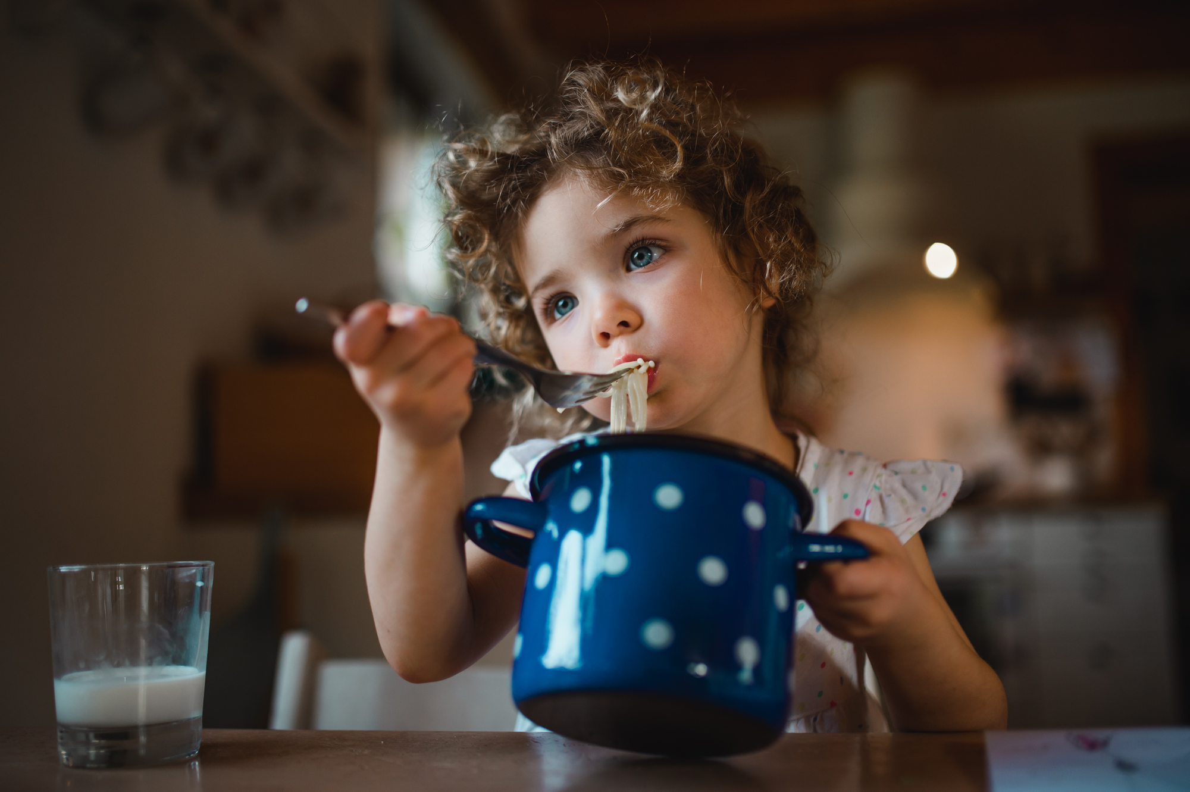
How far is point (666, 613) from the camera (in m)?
0.374
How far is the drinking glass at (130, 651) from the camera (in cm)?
42.7
